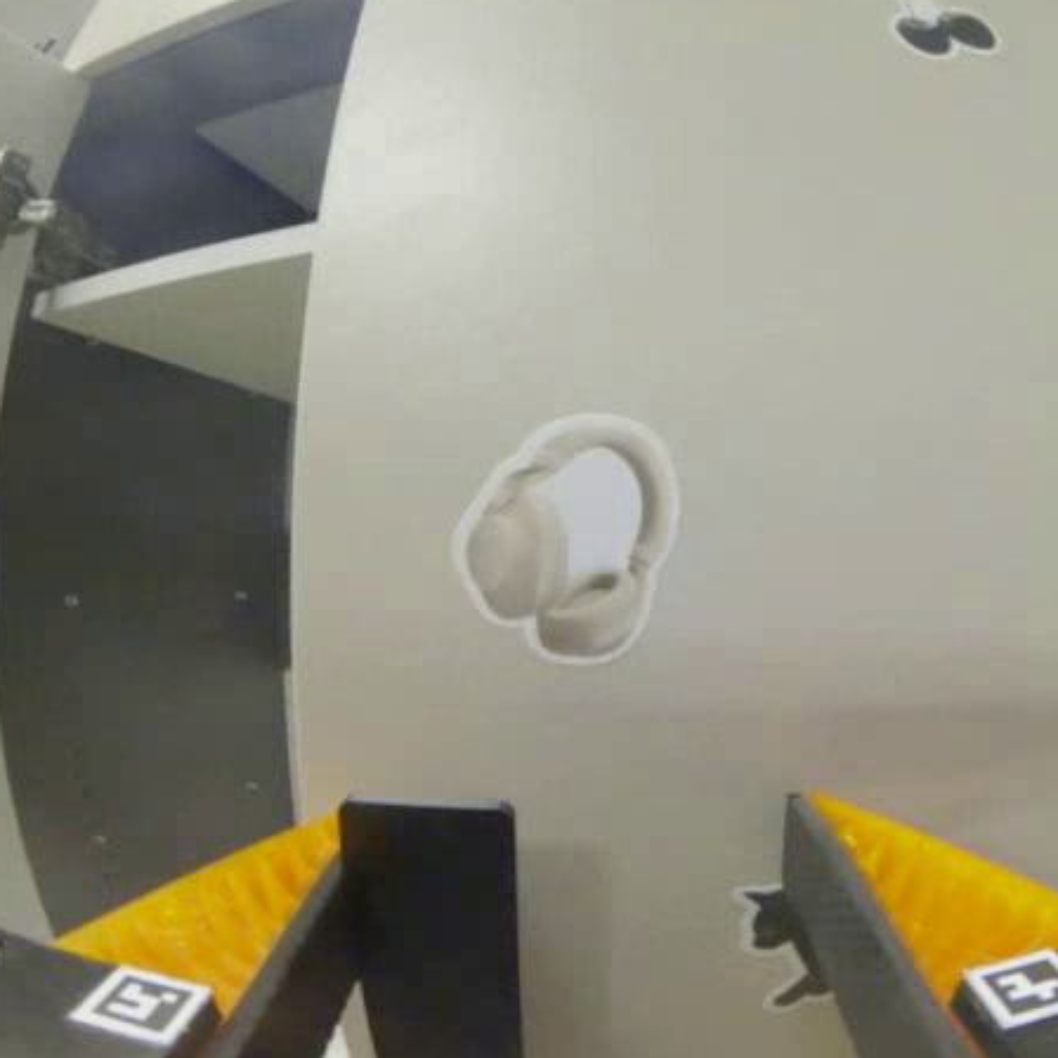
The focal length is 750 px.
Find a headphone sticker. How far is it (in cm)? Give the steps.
Position in the image: (579, 615)
Opposite edges: (488, 477), (656, 581)
Size in pixels = √((656 - 488)² + (581 - 477)²) = 198 px
Actual size ≈ 4.4 cm
Distance = focal length × actual size / size in pixels = 750 × 4.4 / 198 = 16.7 cm
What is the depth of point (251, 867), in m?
0.11
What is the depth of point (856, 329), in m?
0.16
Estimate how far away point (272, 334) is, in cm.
39.2
